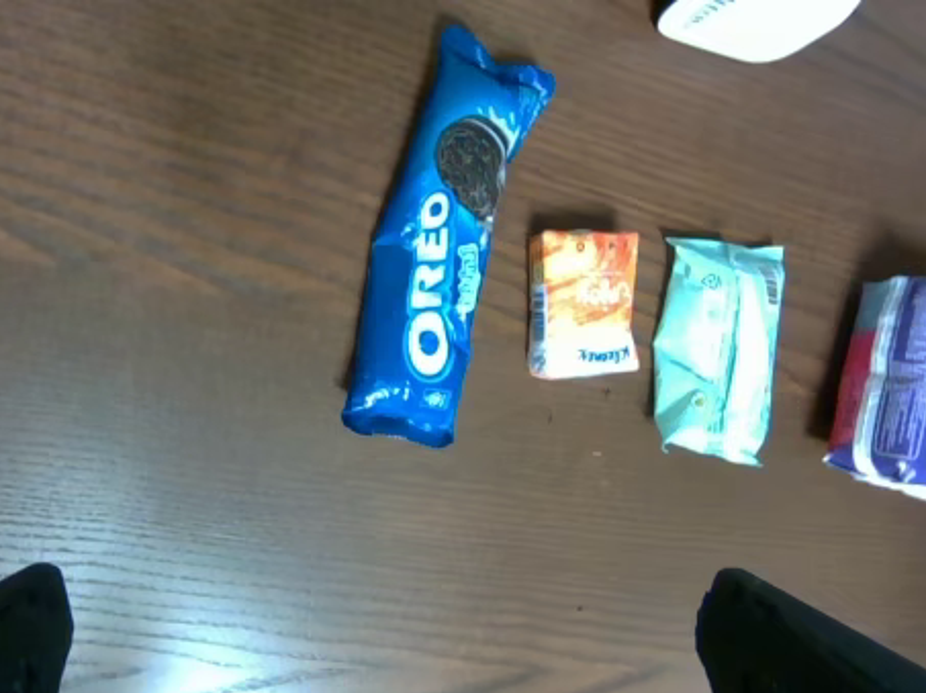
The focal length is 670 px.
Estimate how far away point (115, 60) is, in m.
0.290
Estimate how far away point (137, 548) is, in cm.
31.1
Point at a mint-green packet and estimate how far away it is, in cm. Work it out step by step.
Location: (714, 344)
Edge pixels: (705, 452), (726, 244)
Size in the image = √((726 − 705)² + (452 − 244)²) = 209 px
Physical size ≈ 11.6 cm
Depth = focal length × physical size / size in the image = 670 × 11.6 / 209 = 37.2 cm
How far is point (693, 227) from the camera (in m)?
0.381
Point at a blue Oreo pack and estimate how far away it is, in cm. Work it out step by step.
Location: (491, 95)
Edge pixels: (385, 433), (493, 62)
Size in the image = √((493 − 385)² + (433 − 62)²) = 386 px
Physical size ≈ 18.5 cm
Depth = focal length × physical size / size in the image = 670 × 18.5 / 386 = 32.1 cm
